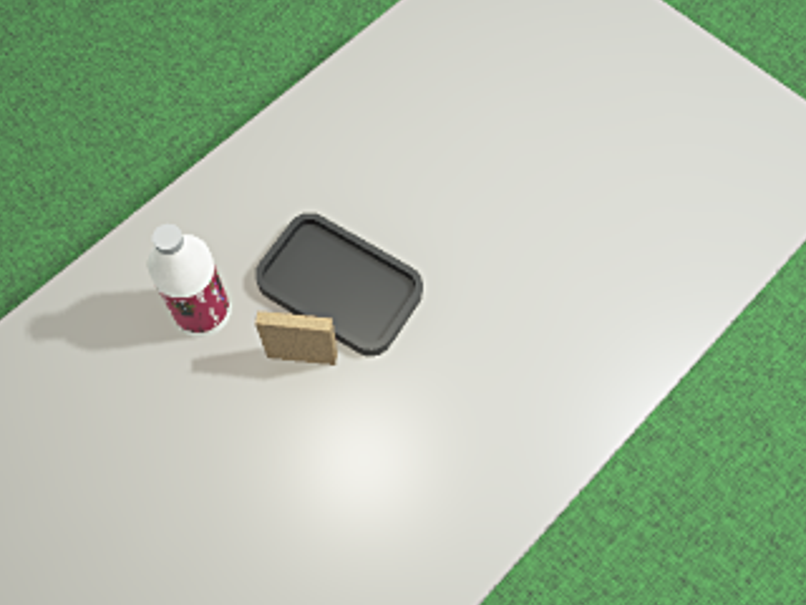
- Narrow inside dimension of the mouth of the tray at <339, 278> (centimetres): 10.4
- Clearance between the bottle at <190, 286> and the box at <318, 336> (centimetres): 6.2
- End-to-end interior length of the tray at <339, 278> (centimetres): 17.2
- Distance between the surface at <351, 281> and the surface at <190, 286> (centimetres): 22.3
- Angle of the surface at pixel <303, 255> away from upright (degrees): 90
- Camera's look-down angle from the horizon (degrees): 67
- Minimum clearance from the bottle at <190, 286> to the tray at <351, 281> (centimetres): 3.9
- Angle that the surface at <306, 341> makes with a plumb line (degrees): 1
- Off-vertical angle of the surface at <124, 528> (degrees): 90
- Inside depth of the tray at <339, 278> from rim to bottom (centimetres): 1.5
